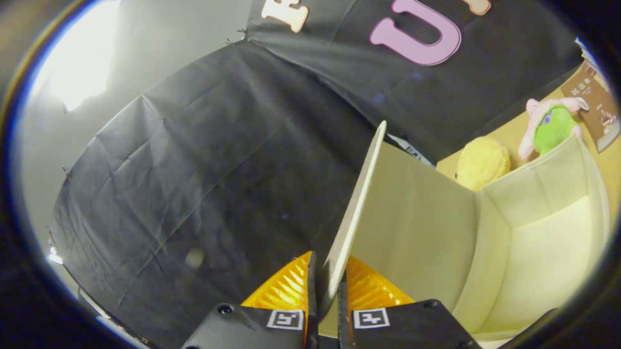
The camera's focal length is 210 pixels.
**Which is more close to camera, the point at (297, 133) or the point at (242, 180)? Answer in JSON.**
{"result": "point at (242, 180)"}

**From the camera's viewpoint, is the point at (202, 48) closer in than the point at (248, 148)? Answer in JSON.**
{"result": false}

**From where this photo was taken, how far away is the point at (192, 116) (centimeters)? Answer in JSON.**
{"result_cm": 68.5}

**Guess how far the point at (230, 192) is from the lens. Measure in centimeters. Answer in JSON.**
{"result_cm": 62.3}

